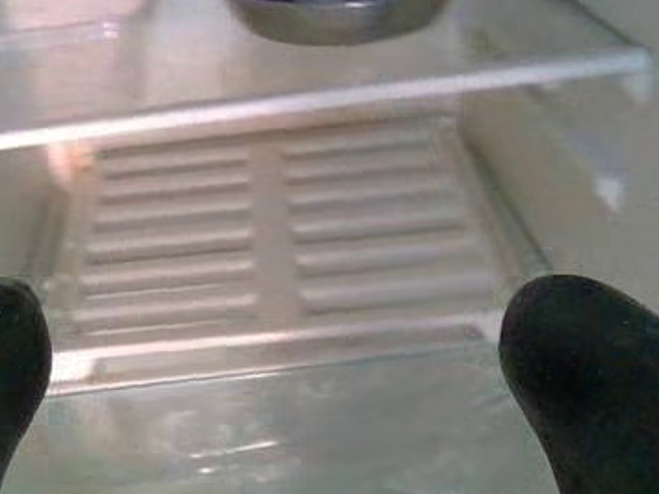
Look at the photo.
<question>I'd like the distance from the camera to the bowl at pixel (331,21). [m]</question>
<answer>Looking through the camera, the bowl at pixel (331,21) is about 0.405 m away.</answer>
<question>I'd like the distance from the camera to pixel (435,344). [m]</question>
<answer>Looking through the camera, pixel (435,344) is about 0.481 m away.</answer>
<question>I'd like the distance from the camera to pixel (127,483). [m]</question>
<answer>Looking through the camera, pixel (127,483) is about 0.575 m away.</answer>
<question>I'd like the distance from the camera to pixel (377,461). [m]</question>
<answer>Looking through the camera, pixel (377,461) is about 0.566 m away.</answer>
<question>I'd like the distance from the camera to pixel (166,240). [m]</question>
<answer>Looking through the camera, pixel (166,240) is about 0.542 m away.</answer>
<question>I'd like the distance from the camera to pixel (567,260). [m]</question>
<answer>Looking through the camera, pixel (567,260) is about 0.498 m away.</answer>
